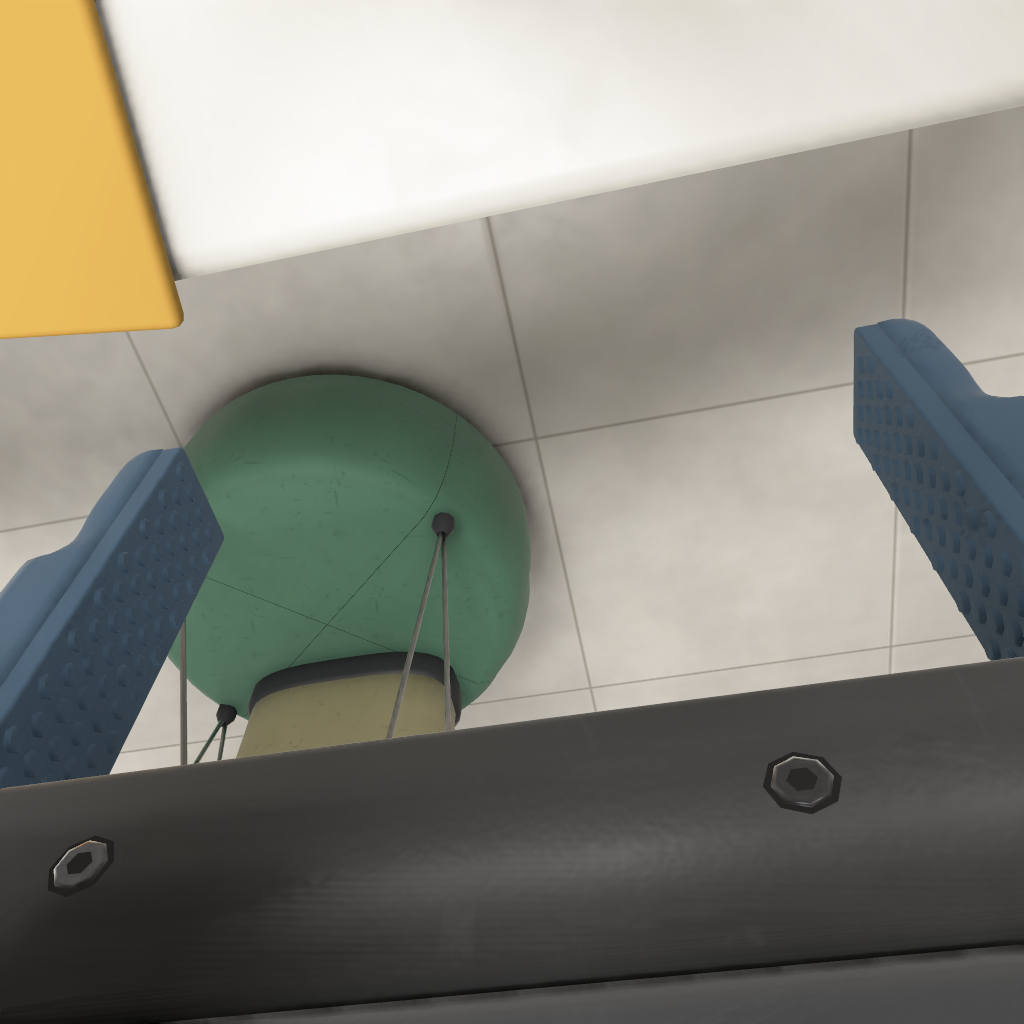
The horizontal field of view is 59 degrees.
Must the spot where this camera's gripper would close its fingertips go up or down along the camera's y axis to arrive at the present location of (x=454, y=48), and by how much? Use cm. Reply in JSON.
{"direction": "up", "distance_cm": 14.1}

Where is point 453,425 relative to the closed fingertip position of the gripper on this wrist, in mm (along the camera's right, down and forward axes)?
(-78, -103, 1045)

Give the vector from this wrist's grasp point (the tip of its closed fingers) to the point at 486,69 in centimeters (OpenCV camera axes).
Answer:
(-0.9, -13.6, 14.8)

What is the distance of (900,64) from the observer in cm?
29.8

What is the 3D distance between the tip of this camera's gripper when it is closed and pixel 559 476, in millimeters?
1157

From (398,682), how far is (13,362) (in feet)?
2.221

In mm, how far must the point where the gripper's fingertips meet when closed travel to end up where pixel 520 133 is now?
199

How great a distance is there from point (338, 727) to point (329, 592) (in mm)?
169

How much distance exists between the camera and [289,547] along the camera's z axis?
3.651ft

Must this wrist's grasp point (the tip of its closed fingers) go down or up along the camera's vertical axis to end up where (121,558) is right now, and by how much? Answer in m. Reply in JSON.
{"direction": "down", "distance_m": 0.019}

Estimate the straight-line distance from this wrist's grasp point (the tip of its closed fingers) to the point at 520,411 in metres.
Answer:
1.103

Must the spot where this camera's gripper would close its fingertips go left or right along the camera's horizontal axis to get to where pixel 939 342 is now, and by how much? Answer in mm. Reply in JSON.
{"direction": "right", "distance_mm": 61}

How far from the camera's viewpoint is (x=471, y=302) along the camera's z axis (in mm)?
1160

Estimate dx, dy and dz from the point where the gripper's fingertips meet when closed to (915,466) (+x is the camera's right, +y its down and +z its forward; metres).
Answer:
(0.053, 0.006, -0.033)

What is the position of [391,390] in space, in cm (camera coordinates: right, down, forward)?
(-15.9, -16.0, 118.8)

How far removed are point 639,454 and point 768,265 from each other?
309 millimetres

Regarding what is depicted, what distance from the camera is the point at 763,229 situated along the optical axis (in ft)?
3.620

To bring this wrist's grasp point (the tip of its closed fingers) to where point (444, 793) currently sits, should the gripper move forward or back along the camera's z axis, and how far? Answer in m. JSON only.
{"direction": "back", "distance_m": 0.089}

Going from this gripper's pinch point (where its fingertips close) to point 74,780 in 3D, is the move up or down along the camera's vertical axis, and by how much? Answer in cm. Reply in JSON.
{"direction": "down", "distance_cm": 3.4}

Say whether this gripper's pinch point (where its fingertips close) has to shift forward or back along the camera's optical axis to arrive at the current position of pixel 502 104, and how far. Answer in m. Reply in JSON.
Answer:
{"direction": "forward", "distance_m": 0.154}
